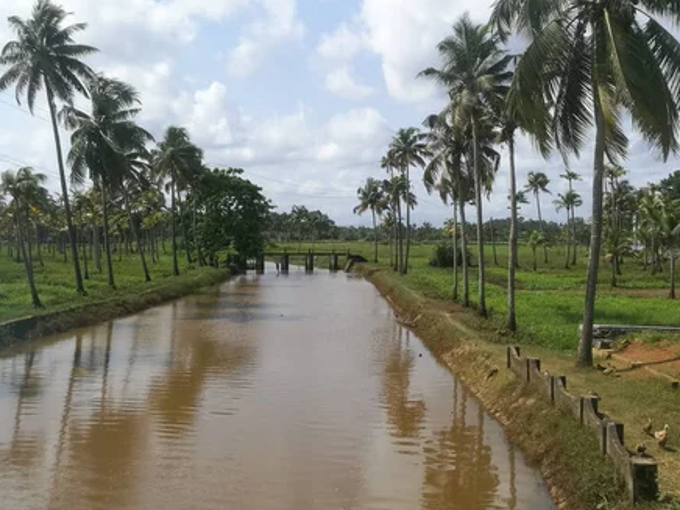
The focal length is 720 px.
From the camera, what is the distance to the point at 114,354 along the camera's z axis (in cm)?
2185

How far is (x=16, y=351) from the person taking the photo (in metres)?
21.4

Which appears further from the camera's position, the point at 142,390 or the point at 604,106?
the point at 142,390

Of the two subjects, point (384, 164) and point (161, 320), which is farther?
point (384, 164)

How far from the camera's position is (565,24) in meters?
15.0

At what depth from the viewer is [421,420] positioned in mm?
14459

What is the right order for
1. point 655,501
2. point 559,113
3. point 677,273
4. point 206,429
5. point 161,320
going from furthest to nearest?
point 677,273 > point 161,320 > point 559,113 > point 206,429 > point 655,501

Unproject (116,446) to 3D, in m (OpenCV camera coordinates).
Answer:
(-3.72, 3.19, 12.20)

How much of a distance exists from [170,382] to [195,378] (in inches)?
31.5

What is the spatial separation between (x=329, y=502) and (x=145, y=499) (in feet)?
7.97

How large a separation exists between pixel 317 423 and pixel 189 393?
12.9ft

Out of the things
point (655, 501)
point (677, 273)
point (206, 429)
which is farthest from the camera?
point (677, 273)

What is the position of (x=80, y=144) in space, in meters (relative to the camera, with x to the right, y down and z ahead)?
(-12.96, -5.54, 36.12)

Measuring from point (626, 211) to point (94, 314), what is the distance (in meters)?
52.5

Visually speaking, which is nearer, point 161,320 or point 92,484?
point 92,484

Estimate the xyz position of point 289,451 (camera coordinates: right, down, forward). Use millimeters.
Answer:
(-831, 3236, 11991)

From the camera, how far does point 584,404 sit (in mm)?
10460

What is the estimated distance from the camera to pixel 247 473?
10.8 meters

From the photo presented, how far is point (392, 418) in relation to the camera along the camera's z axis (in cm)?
1446

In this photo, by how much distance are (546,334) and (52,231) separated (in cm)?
6710

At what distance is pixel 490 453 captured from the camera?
12212mm

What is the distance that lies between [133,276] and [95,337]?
23.3 m

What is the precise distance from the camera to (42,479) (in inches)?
412
